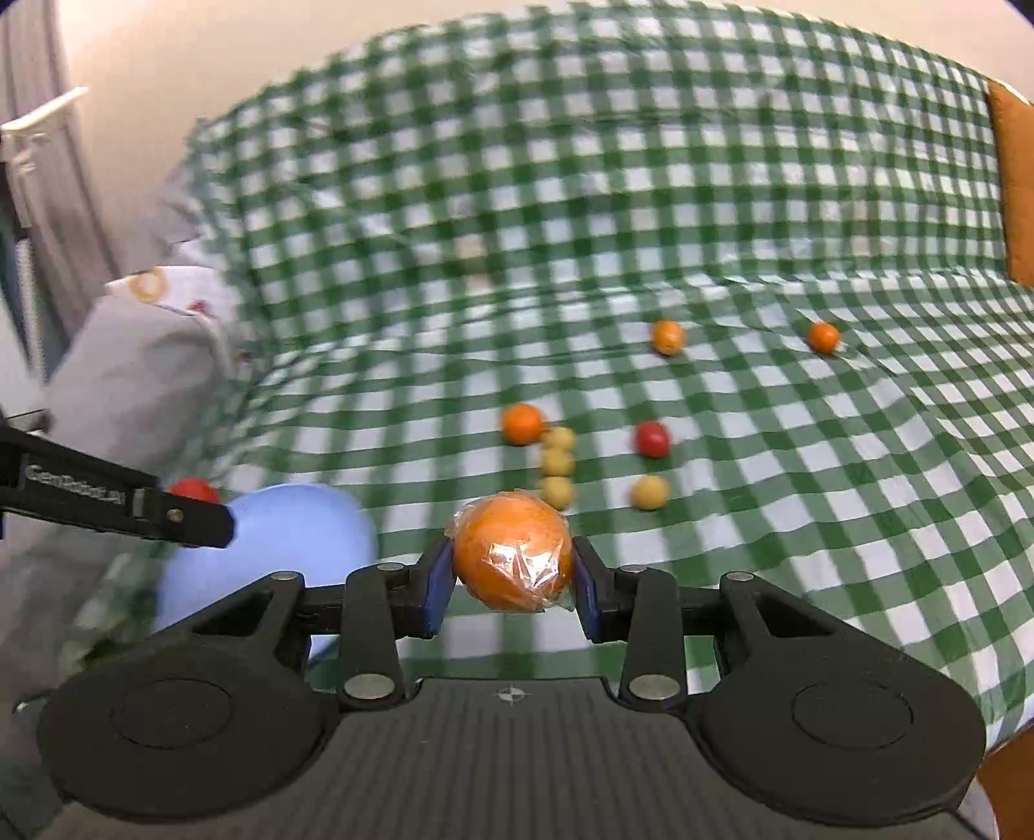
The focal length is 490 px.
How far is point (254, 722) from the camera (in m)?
0.045
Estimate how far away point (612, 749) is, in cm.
4.6
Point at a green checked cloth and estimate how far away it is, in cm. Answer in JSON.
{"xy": [453, 223], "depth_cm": 61.8}
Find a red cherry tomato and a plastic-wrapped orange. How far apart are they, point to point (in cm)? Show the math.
Red cherry tomato: pixel (651, 435), depth ≈ 39.2 cm
Plastic-wrapped orange: pixel (511, 543), depth ≈ 12.5 cm
Offset across the image ≈ 11.9 cm
Depth offset = 39.2 − 12.5 = 26.7 cm
Distance = √(offset across the image² + depth offset²) = √(11.9² + 26.7²) = 29.2 cm
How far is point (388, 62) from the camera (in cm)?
51.1
